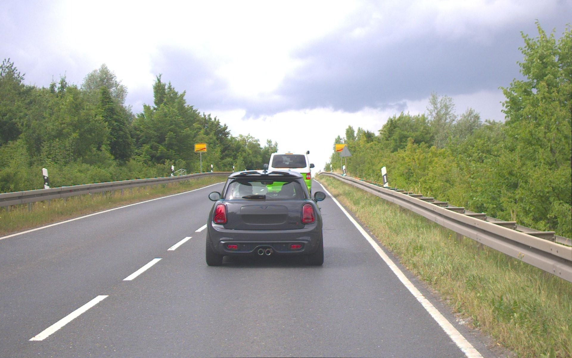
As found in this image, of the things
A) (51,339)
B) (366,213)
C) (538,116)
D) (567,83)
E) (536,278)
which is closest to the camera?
(51,339)

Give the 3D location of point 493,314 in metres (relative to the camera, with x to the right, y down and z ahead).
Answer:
(1.92, 1.27, 9.35)

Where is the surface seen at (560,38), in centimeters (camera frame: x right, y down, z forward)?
(592, -289, 2183)

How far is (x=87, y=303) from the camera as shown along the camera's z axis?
11102 mm

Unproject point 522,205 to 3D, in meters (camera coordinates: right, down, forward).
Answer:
(4.34, 0.55, 18.54)

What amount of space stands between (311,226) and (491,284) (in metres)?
3.70

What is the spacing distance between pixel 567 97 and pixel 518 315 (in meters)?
13.1

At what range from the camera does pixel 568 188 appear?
17375mm

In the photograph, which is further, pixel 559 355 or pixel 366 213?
pixel 366 213

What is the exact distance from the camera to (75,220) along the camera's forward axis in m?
25.5

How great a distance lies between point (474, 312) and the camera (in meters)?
10.3

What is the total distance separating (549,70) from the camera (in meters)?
21.3

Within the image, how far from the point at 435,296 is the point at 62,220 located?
49.5ft

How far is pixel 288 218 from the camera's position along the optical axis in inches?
569

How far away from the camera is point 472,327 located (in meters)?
9.64

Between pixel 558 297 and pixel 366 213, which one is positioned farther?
pixel 366 213

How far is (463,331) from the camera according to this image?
939 cm

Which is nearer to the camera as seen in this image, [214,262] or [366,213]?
[214,262]

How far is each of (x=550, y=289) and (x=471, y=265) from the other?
2849 millimetres

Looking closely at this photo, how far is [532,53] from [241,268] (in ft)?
33.0

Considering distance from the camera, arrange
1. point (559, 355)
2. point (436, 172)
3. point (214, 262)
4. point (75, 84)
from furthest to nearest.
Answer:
point (75, 84), point (436, 172), point (214, 262), point (559, 355)

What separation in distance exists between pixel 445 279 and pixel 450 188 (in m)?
21.4

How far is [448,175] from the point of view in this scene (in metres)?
34.8
